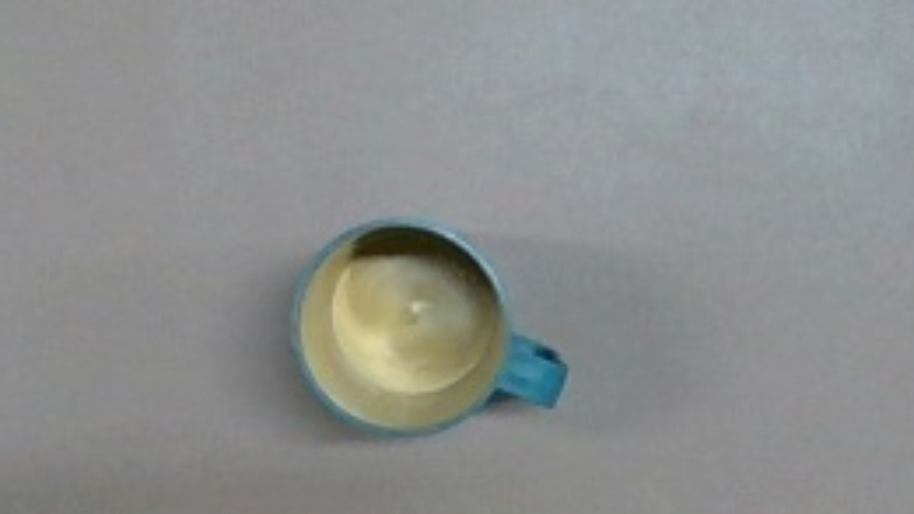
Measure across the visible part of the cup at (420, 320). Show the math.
Actual size: about 9.0 cm
Endpoints: (398, 222), (444, 427)
Size in pixels = sqrt((444 - 398)^2 + (427 - 222)^2) = 210 px
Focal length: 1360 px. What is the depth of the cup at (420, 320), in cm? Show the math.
Depth = focal length * actual size / size in pixels = 1360 * 9.0 / 210 = 58.3 cm
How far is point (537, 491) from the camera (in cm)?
61.4
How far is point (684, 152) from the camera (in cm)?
58.8
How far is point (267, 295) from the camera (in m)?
0.60
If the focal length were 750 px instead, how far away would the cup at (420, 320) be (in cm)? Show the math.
Depth = focal length * actual size / size in pixels = 750 * 9.0 / 210 = 32.1 cm
